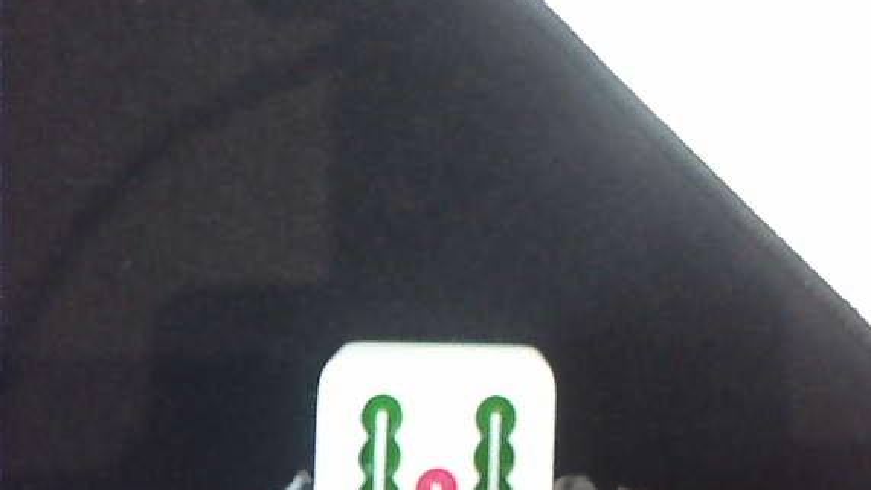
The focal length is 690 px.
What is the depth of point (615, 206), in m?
0.118
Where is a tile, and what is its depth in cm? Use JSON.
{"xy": [435, 443], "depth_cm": 9.6}
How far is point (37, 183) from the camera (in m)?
0.110
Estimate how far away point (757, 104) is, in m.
0.122
